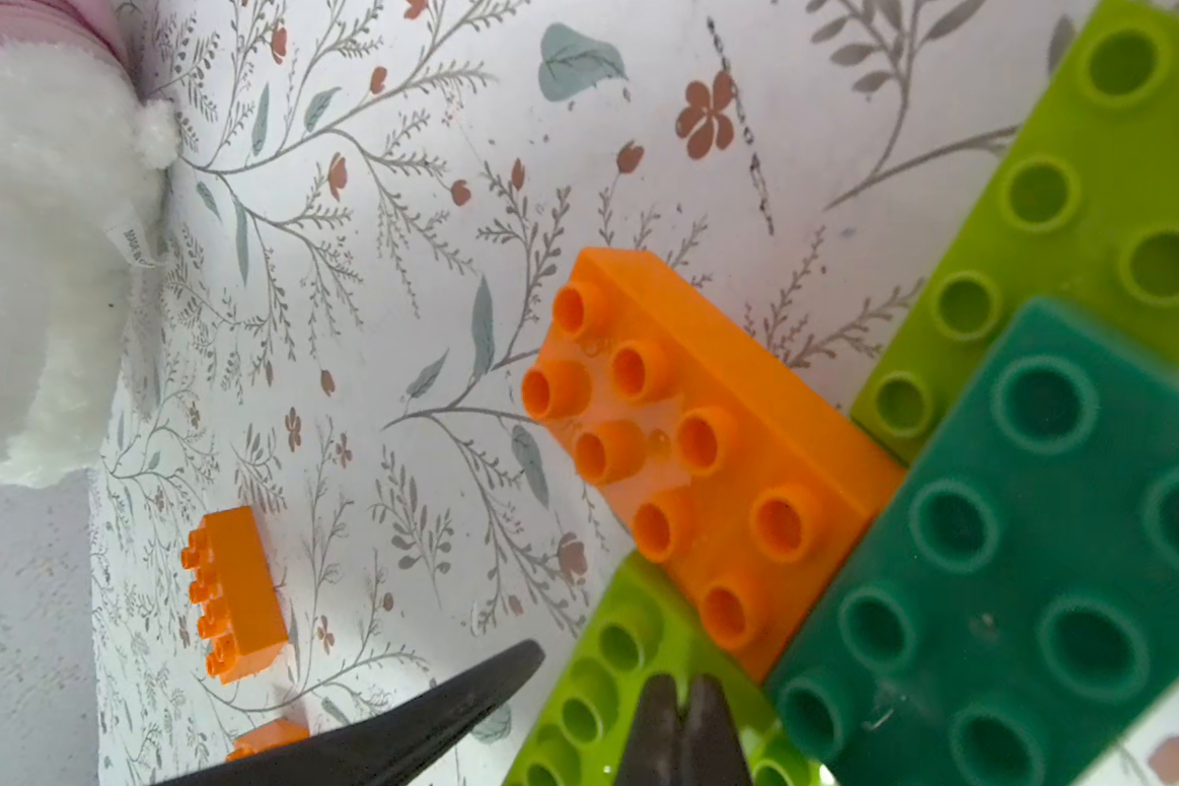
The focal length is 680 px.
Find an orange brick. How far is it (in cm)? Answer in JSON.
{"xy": [742, 481], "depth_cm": 9.2}
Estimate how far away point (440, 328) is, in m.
0.216
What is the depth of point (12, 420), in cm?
30.5
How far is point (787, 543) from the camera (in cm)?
8.7
